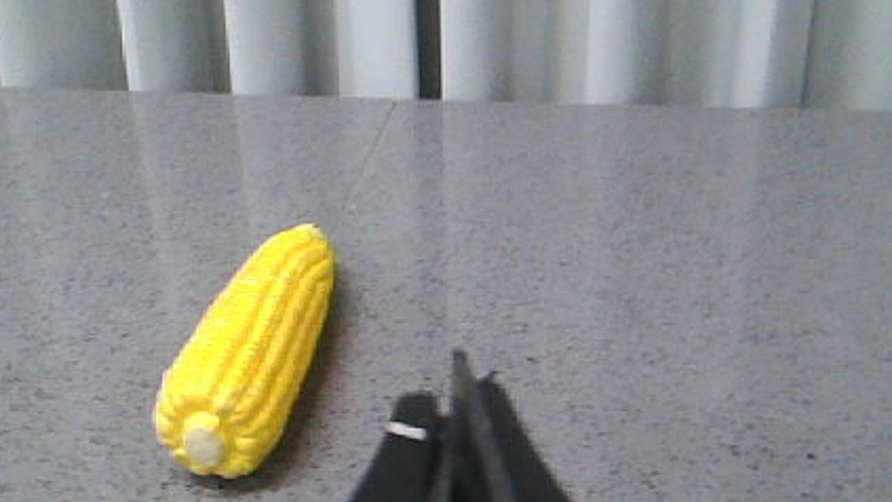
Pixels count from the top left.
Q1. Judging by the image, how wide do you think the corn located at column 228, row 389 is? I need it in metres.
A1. 0.049 m.

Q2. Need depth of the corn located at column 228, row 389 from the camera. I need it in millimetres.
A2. 387 mm.

